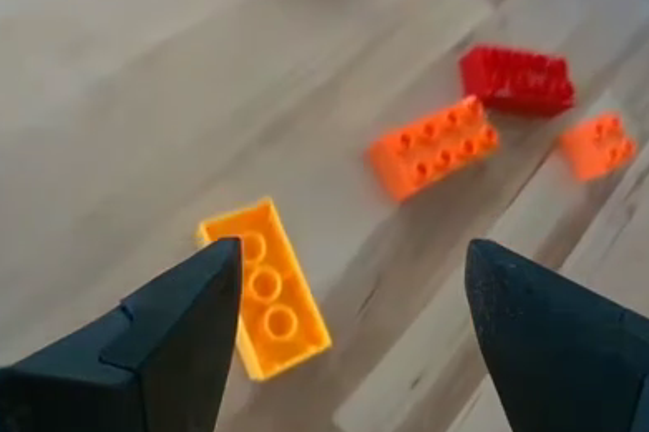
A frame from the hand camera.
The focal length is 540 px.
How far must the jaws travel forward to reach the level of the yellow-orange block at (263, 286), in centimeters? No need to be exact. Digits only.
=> 9
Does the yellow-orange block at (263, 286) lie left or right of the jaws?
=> left
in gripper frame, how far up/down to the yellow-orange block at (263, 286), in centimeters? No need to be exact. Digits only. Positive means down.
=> 6
